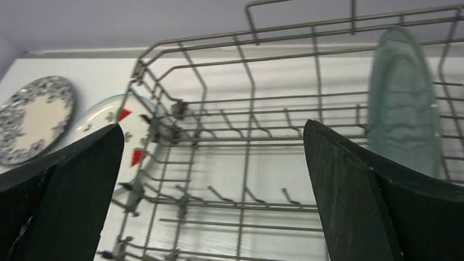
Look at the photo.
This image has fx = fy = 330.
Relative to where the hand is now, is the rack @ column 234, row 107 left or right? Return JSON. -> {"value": "right"}
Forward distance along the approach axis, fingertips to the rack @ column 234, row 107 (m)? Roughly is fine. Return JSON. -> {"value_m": 0.26}
